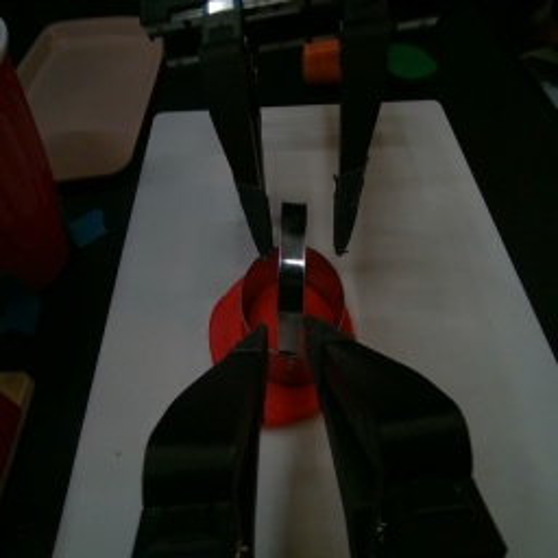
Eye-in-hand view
(1) camera to the surface at <406, 105> distance pls
Solution: Looks like 12.2 inches.
(2) camera to the surface at <458, 243> distance pls
Solution: Looks like 9.3 inches.
(3) camera to the surface at <129, 471> distance pls
Solution: Looks like 6.8 inches.
(4) camera to the surface at <186, 515> distance pls
Solution: Looks like 2.7 inches.
(5) camera to the surface at <482, 284> distance pls
Solution: Looks like 8.7 inches.
